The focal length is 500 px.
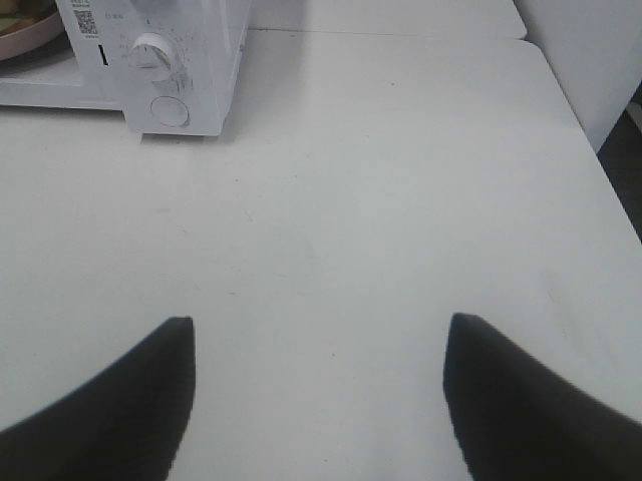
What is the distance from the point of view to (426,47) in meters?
0.673

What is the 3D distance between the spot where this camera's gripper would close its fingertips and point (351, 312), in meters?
0.290

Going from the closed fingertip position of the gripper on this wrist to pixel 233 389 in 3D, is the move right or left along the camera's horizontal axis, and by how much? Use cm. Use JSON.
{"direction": "left", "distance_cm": 6.3}

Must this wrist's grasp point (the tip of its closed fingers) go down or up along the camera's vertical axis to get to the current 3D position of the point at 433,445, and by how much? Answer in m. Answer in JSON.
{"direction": "down", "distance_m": 0.121}

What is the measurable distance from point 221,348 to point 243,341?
0.056 feet

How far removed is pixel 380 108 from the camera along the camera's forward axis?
584 mm

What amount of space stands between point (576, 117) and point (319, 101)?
11.85 inches

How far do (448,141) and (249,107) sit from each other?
0.228m

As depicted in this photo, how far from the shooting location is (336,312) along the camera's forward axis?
15.95 inches

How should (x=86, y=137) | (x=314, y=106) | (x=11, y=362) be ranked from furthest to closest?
(x=314, y=106) > (x=86, y=137) > (x=11, y=362)

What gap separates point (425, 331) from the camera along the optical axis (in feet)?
1.303

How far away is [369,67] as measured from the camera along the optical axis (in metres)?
0.638

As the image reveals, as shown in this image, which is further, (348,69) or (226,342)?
(348,69)

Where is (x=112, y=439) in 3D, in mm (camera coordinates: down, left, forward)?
(32, 30, 74)

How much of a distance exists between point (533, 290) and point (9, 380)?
41.2 centimetres

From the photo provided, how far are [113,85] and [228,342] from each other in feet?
0.877

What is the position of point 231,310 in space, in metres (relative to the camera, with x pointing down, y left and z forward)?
(0.072, 0.072, 0.403)

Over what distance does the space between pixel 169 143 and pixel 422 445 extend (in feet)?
1.238

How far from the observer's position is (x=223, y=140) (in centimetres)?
53.5

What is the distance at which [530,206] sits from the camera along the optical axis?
1.611 feet

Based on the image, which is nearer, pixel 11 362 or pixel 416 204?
pixel 11 362

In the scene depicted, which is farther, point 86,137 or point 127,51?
point 86,137

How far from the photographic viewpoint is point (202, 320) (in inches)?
15.62

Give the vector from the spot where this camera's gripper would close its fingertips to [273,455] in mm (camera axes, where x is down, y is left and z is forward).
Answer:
(124, 31, 214)

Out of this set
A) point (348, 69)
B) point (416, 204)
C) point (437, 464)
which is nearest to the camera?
point (437, 464)

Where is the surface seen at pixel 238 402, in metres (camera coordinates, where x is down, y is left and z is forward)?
(0.128, 0.058, 0.356)

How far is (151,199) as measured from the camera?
18.79 inches
